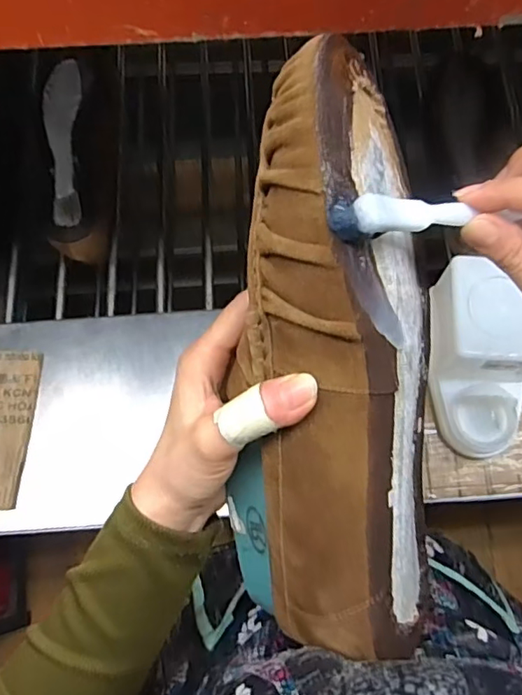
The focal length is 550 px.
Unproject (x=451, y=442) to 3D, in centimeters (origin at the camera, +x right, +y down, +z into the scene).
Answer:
(20.8, 10.3, 58.4)

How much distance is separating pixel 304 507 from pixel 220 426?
5.6 cm

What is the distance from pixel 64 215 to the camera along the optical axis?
27.51 inches

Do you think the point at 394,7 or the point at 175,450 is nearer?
the point at 175,450

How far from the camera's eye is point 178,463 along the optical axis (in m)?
0.265

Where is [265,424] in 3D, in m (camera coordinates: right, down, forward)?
(0.003, 0.033, 0.238)

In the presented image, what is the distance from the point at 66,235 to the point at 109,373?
182 millimetres

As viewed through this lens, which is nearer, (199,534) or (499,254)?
(499,254)

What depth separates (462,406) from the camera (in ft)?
1.892

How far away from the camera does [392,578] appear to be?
259 mm

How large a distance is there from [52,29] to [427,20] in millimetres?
211

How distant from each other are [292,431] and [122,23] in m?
0.245

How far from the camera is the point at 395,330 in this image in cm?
24.4

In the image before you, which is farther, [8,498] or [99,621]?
[8,498]

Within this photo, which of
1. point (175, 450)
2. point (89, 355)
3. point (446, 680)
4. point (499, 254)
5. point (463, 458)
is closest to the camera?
point (446, 680)

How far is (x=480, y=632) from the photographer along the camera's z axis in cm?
32.5

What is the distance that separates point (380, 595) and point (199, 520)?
102mm

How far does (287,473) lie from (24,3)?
28.1cm

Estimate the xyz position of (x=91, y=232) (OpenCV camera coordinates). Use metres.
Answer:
(-0.208, -0.144, 0.700)

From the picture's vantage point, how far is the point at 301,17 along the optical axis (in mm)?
305

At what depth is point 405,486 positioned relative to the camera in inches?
10.62

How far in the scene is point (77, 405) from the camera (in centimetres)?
65.0

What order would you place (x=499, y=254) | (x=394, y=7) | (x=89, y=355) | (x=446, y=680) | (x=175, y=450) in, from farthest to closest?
1. (x=89, y=355)
2. (x=394, y=7)
3. (x=175, y=450)
4. (x=499, y=254)
5. (x=446, y=680)
